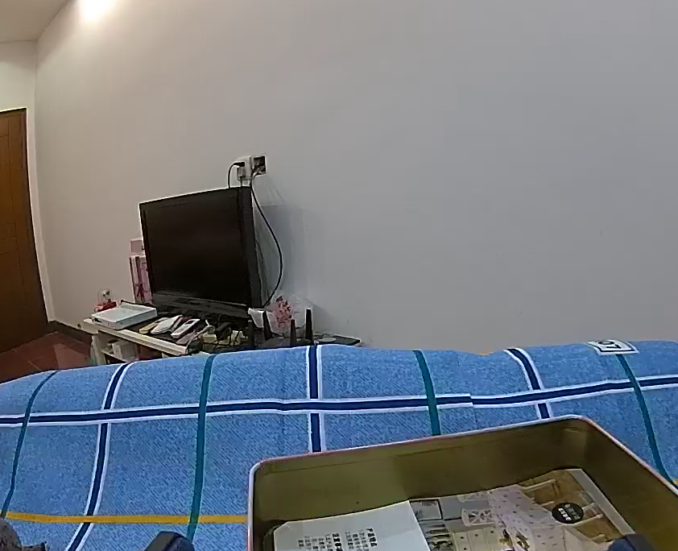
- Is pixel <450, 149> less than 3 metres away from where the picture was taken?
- Yes
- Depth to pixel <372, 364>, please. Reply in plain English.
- The estimated depth of pixel <372, 364> from the camera is 0.34 metres.
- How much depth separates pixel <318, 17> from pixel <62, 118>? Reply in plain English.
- The depth gap between pixel <318, 17> and the farther pixel <62, 118> is 1.66 metres.
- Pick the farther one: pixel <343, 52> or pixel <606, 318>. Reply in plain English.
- Between pixel <343, 52> and pixel <606, 318>, the more distant from the lens is pixel <343, 52>.
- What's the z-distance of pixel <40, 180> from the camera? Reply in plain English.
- Pixel <40, 180> sits 3.72 metres from the camera.
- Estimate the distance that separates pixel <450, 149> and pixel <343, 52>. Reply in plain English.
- The direct distance between pixel <450, 149> and pixel <343, 52> works out to 0.53 metres.
